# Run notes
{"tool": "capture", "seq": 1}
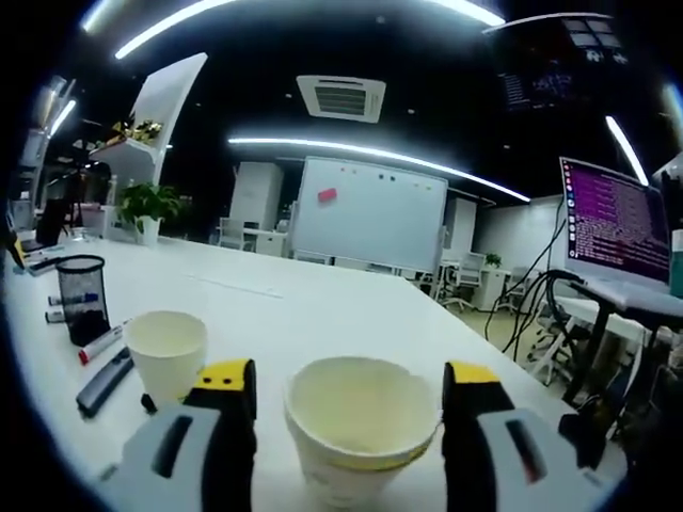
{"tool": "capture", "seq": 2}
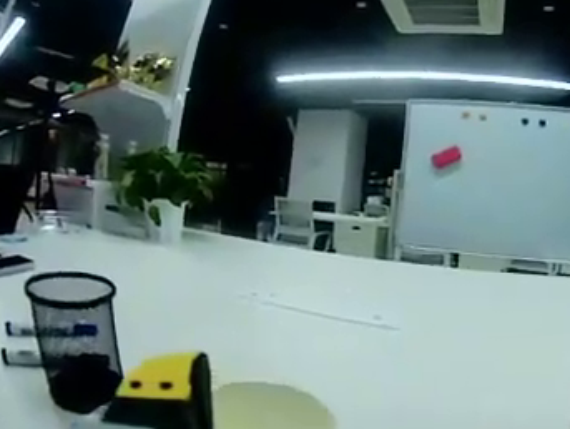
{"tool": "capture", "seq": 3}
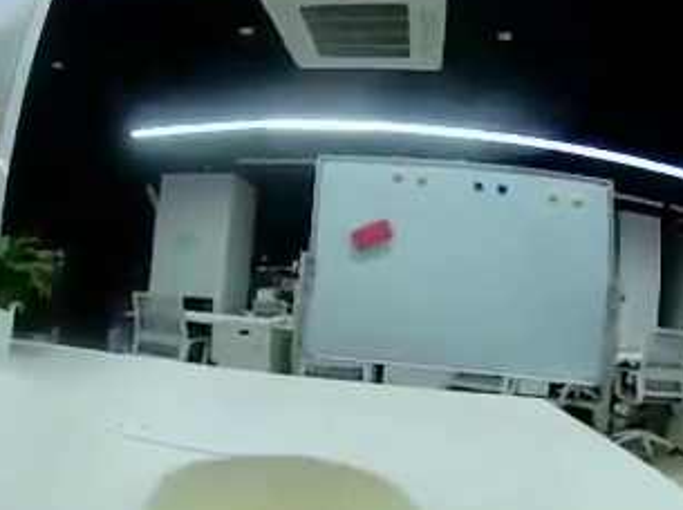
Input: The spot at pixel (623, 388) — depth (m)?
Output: 3.38 meters
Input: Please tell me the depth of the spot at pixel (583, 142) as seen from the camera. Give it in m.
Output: 3.96 meters
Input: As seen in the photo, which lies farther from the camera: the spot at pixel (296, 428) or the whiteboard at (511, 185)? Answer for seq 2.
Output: The whiteboard at (511, 185)
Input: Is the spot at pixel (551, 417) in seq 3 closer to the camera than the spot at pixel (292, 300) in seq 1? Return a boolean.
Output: False
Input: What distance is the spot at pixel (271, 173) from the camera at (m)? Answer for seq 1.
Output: 5.52 meters
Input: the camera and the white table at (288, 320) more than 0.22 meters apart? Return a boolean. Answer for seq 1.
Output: True
